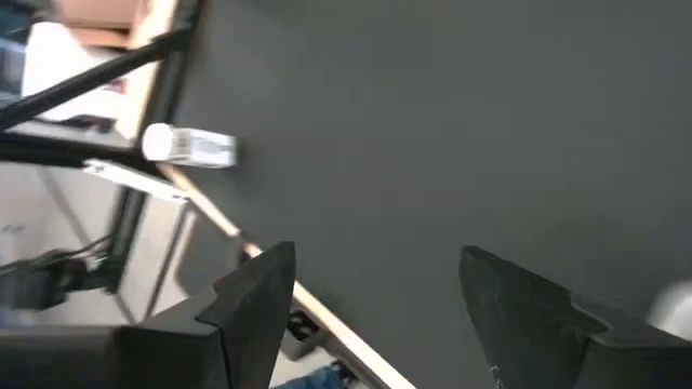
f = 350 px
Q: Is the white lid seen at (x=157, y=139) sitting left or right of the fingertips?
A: left
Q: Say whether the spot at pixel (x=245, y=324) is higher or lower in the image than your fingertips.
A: Lower
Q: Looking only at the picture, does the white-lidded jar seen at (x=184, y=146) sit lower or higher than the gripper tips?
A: Higher
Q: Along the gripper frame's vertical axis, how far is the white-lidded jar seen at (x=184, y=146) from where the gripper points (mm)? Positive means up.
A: -39
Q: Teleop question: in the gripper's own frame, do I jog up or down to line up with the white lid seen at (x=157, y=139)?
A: down
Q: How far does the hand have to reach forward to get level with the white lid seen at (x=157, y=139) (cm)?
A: 32.6
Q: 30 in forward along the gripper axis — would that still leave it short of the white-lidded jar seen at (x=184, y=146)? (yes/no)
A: No
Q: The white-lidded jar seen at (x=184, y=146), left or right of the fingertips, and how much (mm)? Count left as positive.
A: 215
